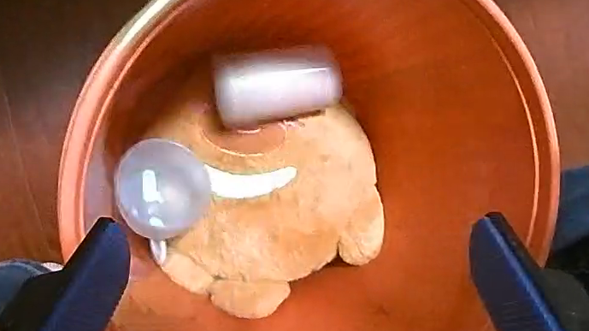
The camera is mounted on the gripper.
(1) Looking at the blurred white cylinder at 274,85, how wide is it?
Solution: 4.8 cm
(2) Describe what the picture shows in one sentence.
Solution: Seen from above between two dark gripper fingers, an orange round container holds a tan plush toy, a blurred whitish cylinder and a clear item with a rounded end.
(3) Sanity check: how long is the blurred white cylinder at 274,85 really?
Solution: 8.6 cm
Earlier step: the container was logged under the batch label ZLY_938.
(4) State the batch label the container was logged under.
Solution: ZLY_938
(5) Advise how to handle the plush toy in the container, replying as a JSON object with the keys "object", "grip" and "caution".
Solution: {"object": "tan plush toy", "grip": "close the fingers gently around a soft part of its body", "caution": "other items are resting on or against it, so move them first or lift slowly"}
